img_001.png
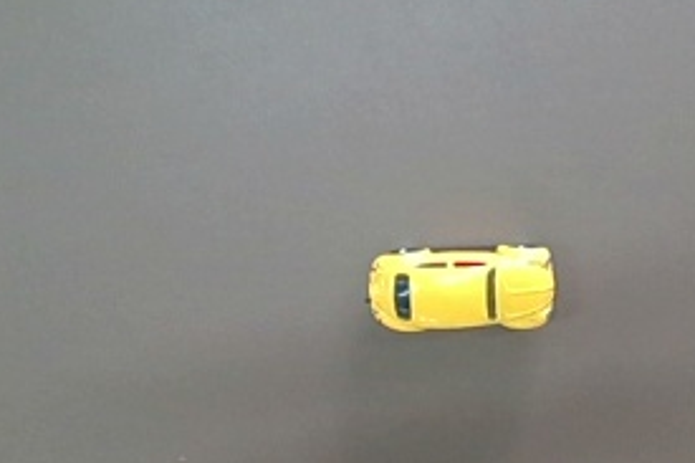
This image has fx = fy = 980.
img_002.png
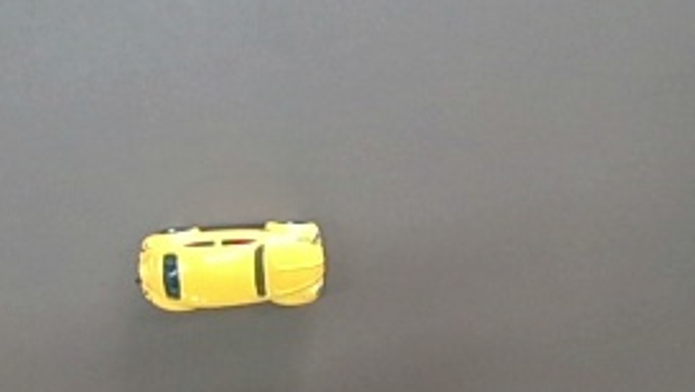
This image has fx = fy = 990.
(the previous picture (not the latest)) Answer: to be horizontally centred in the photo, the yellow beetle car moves left.
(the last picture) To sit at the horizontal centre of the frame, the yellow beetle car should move right.
